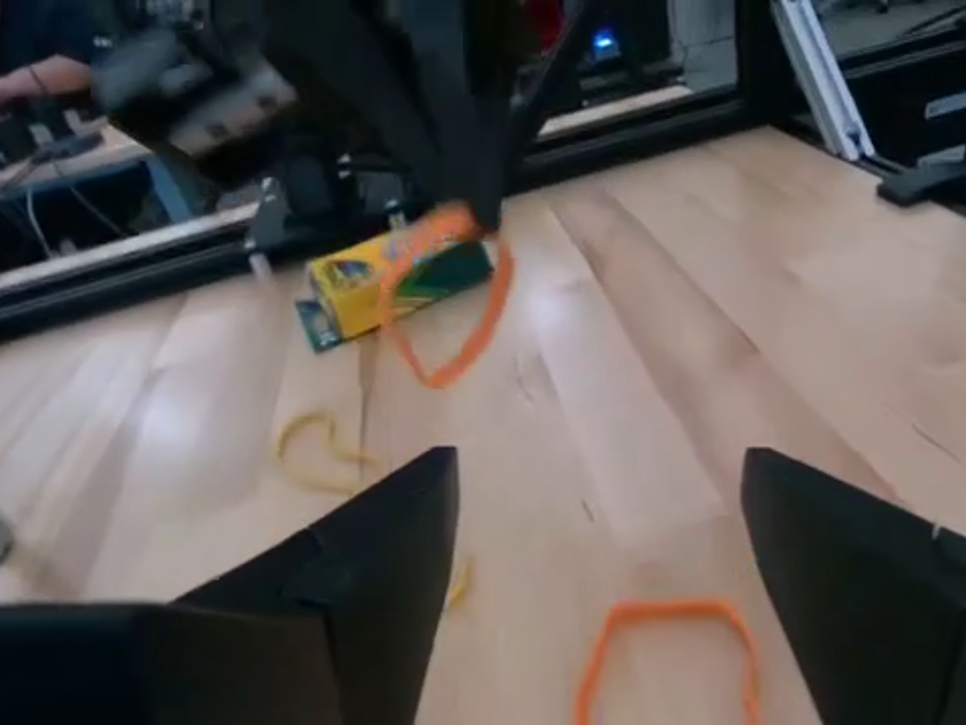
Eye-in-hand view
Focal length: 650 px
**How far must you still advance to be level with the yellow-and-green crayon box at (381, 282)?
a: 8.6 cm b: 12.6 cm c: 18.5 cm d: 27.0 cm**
d

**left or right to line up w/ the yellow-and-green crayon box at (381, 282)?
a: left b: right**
a

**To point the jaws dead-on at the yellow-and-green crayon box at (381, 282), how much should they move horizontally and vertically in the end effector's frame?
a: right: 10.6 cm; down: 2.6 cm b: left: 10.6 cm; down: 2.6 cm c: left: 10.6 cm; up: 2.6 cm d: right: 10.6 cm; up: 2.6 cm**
b

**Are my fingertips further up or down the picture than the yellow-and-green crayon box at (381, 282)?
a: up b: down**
b

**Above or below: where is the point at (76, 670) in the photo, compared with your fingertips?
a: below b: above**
a

